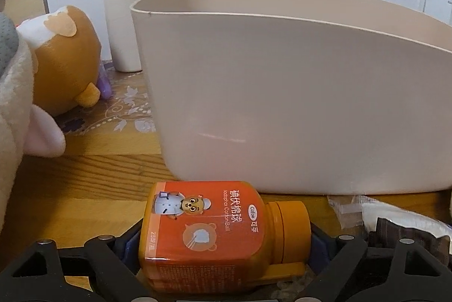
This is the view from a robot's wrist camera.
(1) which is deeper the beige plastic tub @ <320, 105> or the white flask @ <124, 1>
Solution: white flask
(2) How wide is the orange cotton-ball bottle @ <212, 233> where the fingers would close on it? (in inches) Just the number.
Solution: 2.0
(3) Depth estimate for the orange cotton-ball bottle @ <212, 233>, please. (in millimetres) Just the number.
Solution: 111
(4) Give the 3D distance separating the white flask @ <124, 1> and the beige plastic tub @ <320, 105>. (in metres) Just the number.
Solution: 0.279
